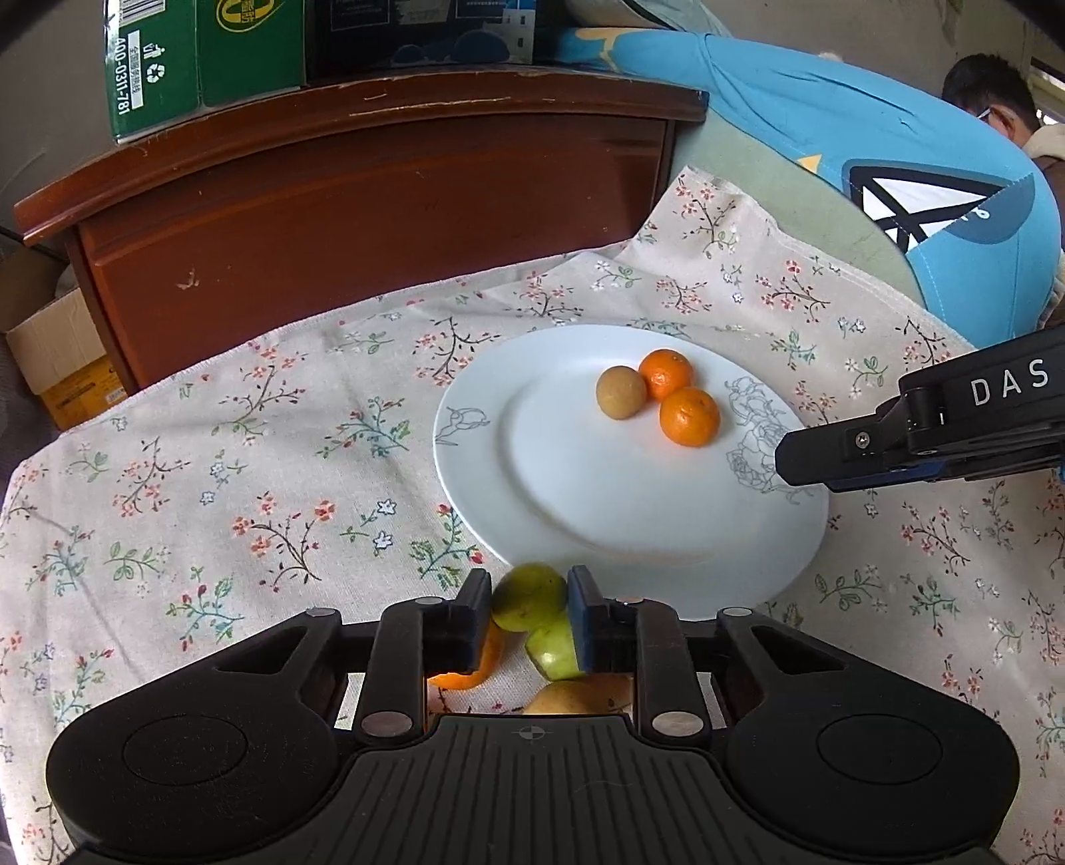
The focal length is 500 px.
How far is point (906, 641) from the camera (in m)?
0.18
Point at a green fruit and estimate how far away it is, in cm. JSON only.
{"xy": [525, 593], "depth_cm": 14.8}
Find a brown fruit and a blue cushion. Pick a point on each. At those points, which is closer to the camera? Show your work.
Brown fruit: pixel (620, 393), depth ≈ 25.6 cm
Blue cushion: pixel (865, 166), depth ≈ 23.1 cm
Compare the depths: 23.1 < 25.6
Closer to the camera: blue cushion
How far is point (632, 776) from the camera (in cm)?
5.0
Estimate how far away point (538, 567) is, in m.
0.15
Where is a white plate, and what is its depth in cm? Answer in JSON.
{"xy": [599, 505], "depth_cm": 22.4}
